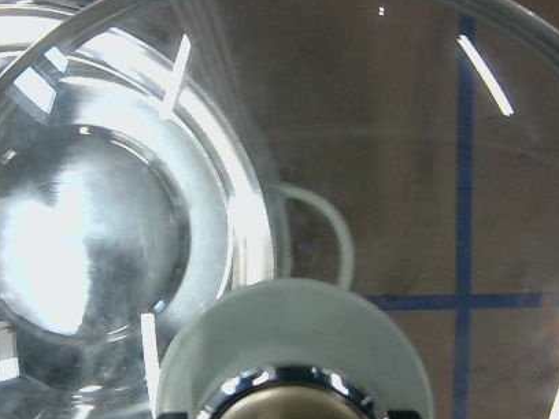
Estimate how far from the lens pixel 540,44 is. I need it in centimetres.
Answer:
19.4 centimetres
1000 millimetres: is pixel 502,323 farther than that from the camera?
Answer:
no
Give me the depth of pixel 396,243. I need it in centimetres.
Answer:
41.8 centimetres
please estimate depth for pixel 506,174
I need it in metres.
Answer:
0.412 metres
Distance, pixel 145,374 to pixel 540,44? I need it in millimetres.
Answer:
207 millimetres
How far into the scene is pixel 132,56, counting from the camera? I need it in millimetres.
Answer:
229 millimetres
